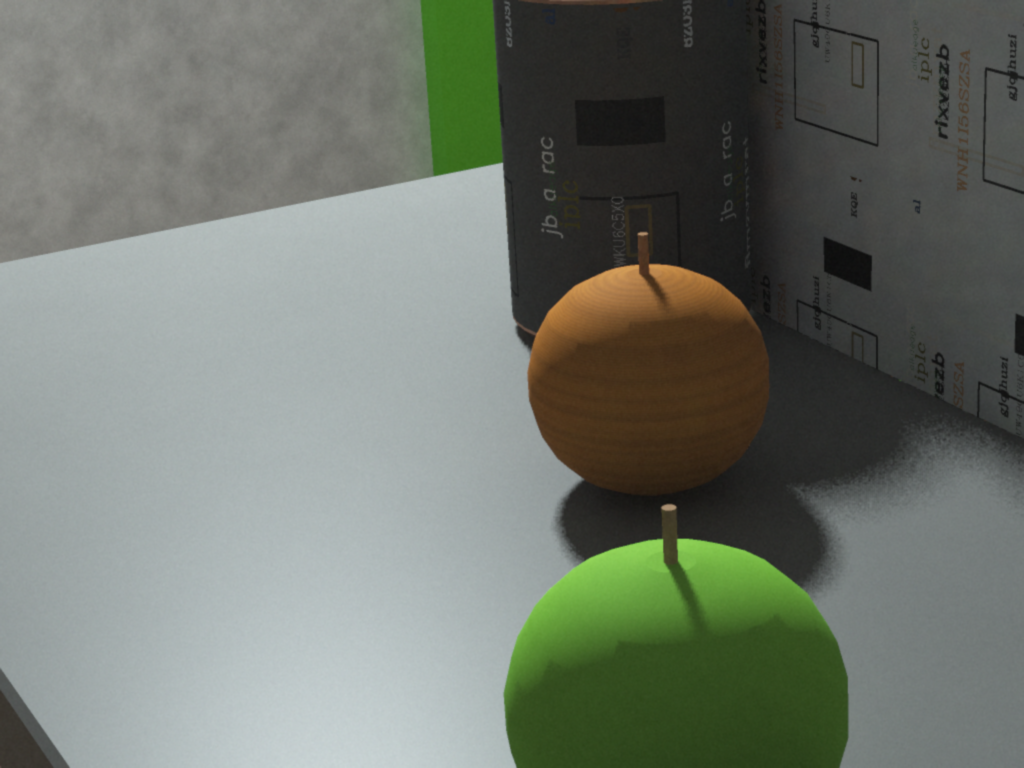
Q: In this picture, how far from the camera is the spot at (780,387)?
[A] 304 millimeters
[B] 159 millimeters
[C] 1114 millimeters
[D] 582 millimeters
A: D
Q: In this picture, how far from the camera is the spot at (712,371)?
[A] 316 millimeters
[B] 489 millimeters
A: B
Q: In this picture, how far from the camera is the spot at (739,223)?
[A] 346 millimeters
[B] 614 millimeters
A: B
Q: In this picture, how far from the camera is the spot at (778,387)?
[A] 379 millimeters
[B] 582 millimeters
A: B
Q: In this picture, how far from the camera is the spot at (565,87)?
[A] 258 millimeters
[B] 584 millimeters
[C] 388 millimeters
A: B
